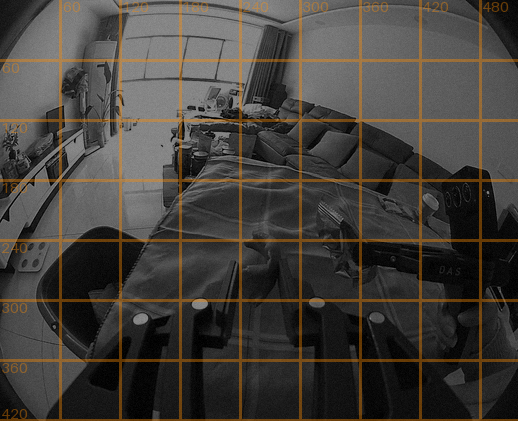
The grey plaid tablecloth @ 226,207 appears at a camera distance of 0.28 m.
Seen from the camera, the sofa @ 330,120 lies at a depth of 2.02 m.
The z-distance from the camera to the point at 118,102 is 2.26 m.
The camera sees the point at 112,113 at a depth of 2.24 m.
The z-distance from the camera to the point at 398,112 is 1.44 m.
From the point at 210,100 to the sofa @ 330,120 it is 2.33 m.
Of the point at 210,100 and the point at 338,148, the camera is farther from the point at 210,100.
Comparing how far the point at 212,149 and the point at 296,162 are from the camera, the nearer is the point at 212,149.
